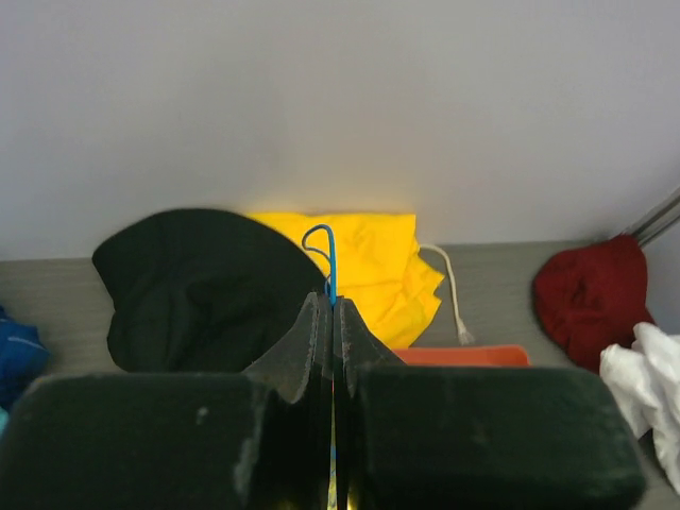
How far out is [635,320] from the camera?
595 millimetres

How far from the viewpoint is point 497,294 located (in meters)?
0.616

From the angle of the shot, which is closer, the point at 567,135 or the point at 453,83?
the point at 453,83

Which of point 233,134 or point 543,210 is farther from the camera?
point 543,210

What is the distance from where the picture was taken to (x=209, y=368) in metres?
0.435

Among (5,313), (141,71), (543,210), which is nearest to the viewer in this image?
(141,71)

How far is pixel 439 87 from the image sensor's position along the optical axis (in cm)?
40.2

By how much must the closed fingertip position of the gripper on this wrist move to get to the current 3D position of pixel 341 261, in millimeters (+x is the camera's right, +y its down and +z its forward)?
(4, -13, 367)

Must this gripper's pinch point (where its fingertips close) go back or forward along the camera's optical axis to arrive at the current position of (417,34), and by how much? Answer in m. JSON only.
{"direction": "forward", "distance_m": 0.204}

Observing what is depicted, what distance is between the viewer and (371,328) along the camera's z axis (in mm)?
519

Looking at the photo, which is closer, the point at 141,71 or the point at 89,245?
the point at 141,71

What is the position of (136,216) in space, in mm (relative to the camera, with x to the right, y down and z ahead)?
(-243, -49, 492)

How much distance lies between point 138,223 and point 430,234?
0.394 meters

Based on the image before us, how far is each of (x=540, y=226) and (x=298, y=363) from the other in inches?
25.64

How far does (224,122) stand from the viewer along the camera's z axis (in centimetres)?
40.1

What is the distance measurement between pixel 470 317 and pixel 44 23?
0.554m

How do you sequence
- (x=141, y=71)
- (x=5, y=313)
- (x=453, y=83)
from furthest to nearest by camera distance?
(x=5, y=313)
(x=453, y=83)
(x=141, y=71)

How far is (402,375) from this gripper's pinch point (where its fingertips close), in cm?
11.5

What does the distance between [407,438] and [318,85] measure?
39.0 centimetres

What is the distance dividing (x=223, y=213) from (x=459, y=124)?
28.2 centimetres

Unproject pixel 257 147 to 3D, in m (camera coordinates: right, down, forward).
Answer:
(-0.086, -0.114, 0.432)

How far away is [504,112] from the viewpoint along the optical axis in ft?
1.443

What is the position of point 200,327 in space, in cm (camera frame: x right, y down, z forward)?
(-15.4, 7.7, 45.5)

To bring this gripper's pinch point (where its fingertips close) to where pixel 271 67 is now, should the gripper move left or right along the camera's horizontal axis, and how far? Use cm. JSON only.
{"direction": "left", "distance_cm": 5.7}

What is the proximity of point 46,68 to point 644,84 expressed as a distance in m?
0.566

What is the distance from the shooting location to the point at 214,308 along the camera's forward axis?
47.2 cm

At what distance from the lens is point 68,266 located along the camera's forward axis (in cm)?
53.2
